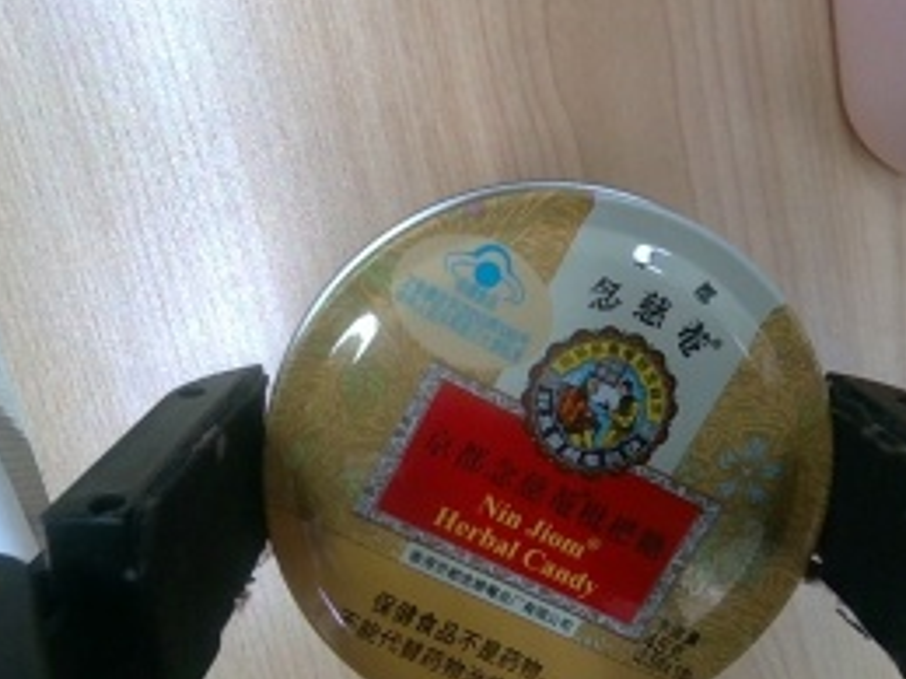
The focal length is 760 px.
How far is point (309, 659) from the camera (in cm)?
16.3
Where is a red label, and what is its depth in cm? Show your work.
Pixel: (589, 533)
Edge pixels: (406, 445), (666, 567)
Size in pixels = √((666 − 406)² + (567 − 445)²) = 287 px
Physical size ≈ 3.3 cm
Distance from the camera = focal length × physical size ÷ size in pixels = 760 × 3.3 ÷ 287 = 8.7 cm
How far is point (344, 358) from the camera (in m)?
0.083
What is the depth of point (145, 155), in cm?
14.1
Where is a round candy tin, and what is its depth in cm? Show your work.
Pixel: (550, 428)
Edge pixels: (267, 456), (830, 456)
Size in pixels = 830 − 267 = 563 px
Physical size ≈ 6.4 cm
Distance from the camera = focal length × physical size ÷ size in pixels = 760 × 6.4 ÷ 563 = 8.6 cm
